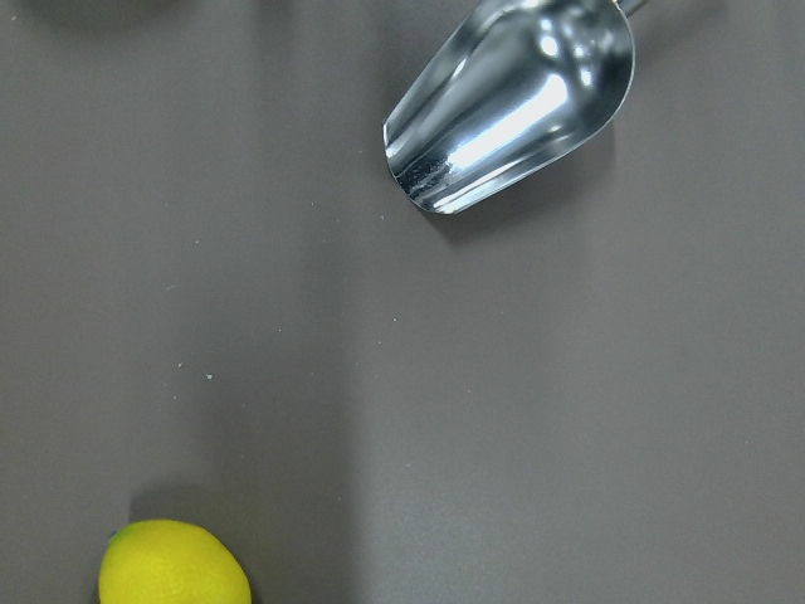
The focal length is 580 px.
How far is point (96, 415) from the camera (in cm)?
35.9
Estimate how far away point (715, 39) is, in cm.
35.1
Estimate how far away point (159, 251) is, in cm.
36.1
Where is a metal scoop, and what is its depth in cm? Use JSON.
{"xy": [532, 74], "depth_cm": 32.9}
